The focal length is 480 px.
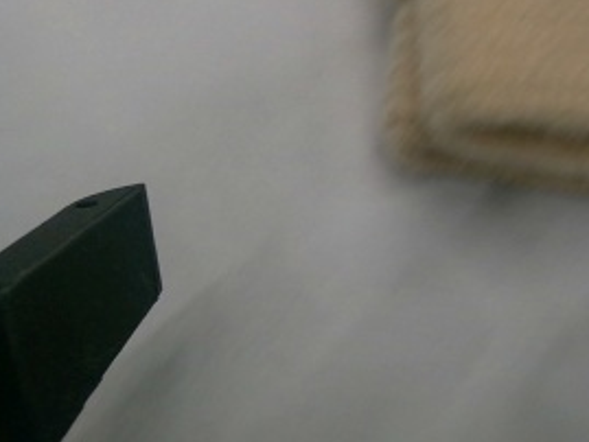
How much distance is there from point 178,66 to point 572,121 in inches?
4.61

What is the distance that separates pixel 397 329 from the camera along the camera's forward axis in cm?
11.8

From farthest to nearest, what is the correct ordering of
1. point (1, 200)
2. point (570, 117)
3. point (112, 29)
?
1. point (112, 29)
2. point (1, 200)
3. point (570, 117)

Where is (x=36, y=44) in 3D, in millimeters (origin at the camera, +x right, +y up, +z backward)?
(-81, 56, -162)

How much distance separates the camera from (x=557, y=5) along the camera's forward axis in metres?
0.107

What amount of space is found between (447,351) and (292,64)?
0.101 m

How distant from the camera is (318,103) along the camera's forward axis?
0.487ft

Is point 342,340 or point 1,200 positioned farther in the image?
point 1,200

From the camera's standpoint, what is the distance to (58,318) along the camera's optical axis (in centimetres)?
6.7

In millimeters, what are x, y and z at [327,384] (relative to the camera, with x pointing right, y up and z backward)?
(8, -39, -114)

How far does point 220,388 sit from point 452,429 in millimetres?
55

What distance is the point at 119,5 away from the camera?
0.168 m

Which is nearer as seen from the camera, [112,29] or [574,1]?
[574,1]

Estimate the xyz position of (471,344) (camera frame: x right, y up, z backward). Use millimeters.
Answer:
(45, -31, -115)

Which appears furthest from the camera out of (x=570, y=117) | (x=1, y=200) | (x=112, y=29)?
(x=112, y=29)

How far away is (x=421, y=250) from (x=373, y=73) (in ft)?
0.207

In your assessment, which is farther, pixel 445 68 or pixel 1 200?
pixel 1 200

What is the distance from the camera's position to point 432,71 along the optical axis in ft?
0.372

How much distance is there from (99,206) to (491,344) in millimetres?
94

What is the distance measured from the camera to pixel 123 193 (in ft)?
0.270

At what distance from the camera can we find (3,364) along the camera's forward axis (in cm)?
6.0

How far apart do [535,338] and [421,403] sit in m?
0.034

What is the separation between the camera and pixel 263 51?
0.518ft
